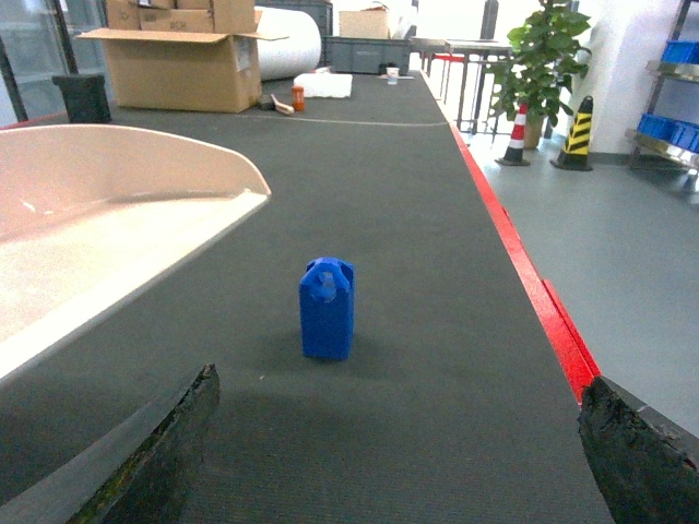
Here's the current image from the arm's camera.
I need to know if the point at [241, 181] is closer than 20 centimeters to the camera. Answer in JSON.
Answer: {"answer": false}
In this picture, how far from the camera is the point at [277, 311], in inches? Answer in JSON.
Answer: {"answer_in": 19.5}
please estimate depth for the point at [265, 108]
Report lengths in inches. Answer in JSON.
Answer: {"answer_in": 63.1}
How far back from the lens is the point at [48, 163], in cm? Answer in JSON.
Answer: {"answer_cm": 33.3}
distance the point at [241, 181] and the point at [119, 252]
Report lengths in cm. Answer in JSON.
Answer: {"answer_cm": 10.5}
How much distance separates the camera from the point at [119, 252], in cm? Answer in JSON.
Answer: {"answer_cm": 30.0}
